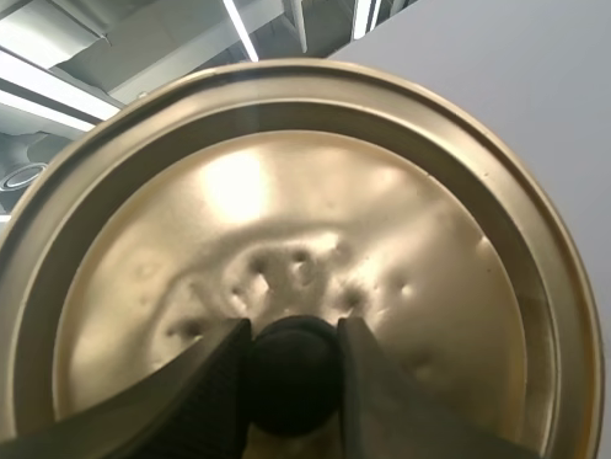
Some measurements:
**Pick the farther one: the surface at (137, 63) or the surface at (253, 357).**
the surface at (137, 63)

**Please tell me the depth of the golden lid at (314, 195) as seen from the camera. Use cm.**
14 cm

**How far away from the viewer does the surface at (469, 313) sit, in cm?**
13 cm

**What's the distance between the surface at (283, 102) and the golden lid at (314, 195), in cm?**
3 cm

**what is distance of the surface at (214, 262) to the camera
Use cm.**
14 cm

